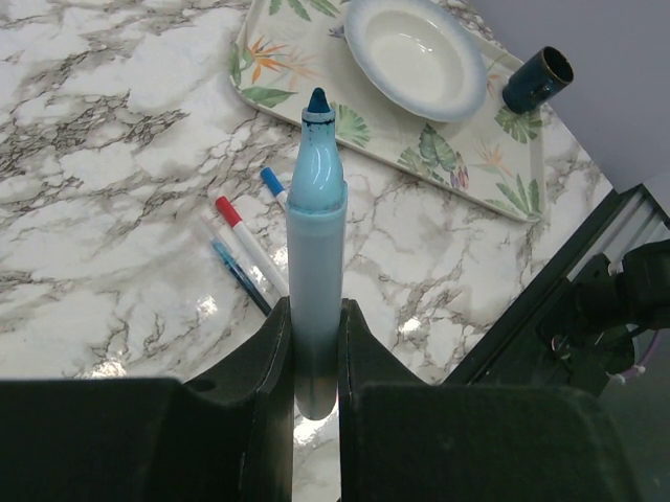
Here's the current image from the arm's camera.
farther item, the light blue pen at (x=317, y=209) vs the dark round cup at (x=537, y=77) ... dark round cup
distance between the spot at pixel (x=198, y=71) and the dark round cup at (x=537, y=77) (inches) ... 17.9
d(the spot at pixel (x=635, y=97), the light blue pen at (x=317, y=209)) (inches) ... 30.2
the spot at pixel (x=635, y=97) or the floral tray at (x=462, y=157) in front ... floral tray at (x=462, y=157)
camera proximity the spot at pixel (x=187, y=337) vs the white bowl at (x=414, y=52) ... spot at pixel (x=187, y=337)
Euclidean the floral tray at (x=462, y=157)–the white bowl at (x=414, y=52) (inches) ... 6.2
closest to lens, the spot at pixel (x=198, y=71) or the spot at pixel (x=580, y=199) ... spot at pixel (x=198, y=71)
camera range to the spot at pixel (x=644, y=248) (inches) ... 17.5
